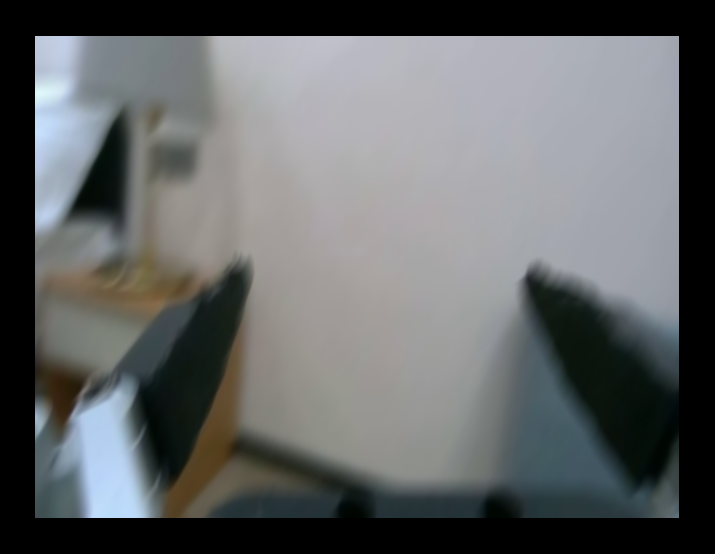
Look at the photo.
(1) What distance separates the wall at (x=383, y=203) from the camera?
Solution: About 955 mm.
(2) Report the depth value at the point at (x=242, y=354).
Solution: About 1091 mm.
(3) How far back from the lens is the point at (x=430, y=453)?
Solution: About 972 mm.
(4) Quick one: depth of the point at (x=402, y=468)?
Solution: About 995 mm.
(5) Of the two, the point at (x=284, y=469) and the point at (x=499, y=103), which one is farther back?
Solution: The point at (x=284, y=469).
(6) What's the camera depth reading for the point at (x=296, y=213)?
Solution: About 1023 mm.
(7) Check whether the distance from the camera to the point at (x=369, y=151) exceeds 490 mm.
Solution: Yes.
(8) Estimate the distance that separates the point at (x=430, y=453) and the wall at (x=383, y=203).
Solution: About 576 mm.
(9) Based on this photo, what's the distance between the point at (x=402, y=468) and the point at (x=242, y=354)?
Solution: About 587 mm.
